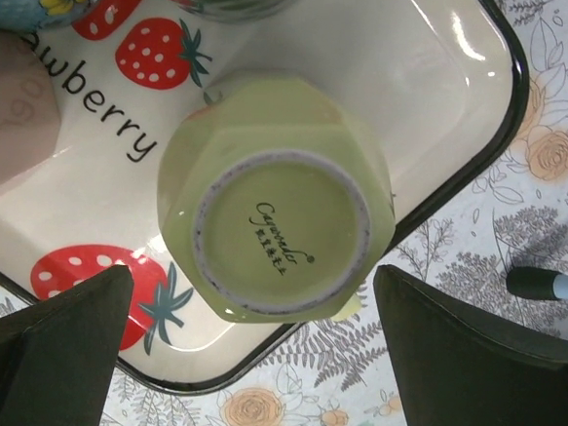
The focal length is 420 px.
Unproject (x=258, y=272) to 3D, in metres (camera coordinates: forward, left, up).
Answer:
(0.116, 0.007, -0.016)

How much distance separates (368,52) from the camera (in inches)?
8.05

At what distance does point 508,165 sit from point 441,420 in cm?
18.0

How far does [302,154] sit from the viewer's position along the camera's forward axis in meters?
0.102

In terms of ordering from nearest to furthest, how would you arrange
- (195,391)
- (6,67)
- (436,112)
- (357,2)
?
1. (6,67)
2. (357,2)
3. (436,112)
4. (195,391)

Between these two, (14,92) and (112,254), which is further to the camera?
(112,254)

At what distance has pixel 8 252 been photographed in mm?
212

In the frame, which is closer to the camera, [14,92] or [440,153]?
[14,92]

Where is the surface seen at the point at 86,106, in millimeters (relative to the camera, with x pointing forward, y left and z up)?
(198, 96, 52)

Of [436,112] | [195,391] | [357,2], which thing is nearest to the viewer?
[357,2]

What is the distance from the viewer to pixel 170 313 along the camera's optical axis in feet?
0.788

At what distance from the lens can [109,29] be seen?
0.189 meters

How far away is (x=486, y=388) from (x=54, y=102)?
0.205 meters

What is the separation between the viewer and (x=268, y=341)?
239 mm

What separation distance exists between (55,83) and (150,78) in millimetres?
46

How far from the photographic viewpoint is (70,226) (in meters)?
0.217

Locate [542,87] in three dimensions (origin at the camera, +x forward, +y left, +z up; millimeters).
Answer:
(225, -134, 66)

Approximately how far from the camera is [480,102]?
214 mm

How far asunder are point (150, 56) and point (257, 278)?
0.133 metres

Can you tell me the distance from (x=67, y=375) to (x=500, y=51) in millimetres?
219

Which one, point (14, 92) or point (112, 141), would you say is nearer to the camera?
point (14, 92)

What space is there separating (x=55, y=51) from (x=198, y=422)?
23.7 cm

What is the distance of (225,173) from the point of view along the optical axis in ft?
0.336
